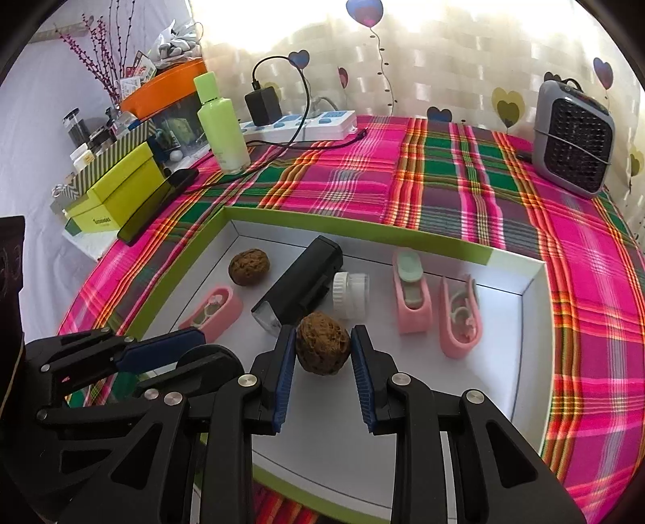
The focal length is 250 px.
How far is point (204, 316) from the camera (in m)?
0.152
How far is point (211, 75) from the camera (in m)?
0.216
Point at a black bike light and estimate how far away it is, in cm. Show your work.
Location: (301, 288)
Endpoints: (264, 329), (339, 246)
Apparent span = sqrt((339 - 264)**2 + (329 - 246)**2) = 112 px
True span ~ 6.6 cm
Depth = focal length * true span / apparent span = 250 * 6.6 / 112 = 14.7 cm
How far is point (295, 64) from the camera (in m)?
0.378
